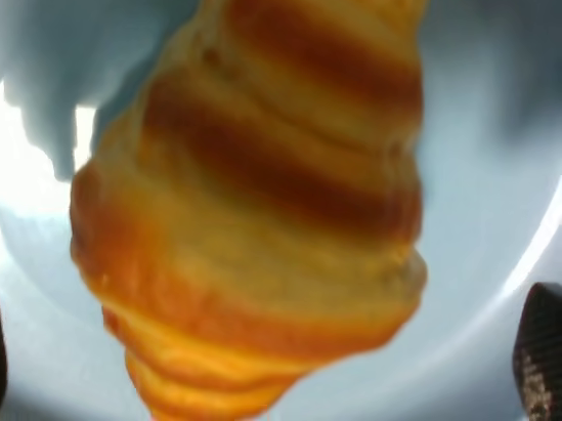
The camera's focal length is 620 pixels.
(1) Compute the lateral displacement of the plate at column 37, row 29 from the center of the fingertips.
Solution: I'd say 0.048 m left.
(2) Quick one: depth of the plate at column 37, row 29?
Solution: Roughly 0.140 m.
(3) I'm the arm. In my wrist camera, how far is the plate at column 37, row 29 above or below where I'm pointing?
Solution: It's 0.052 m up.
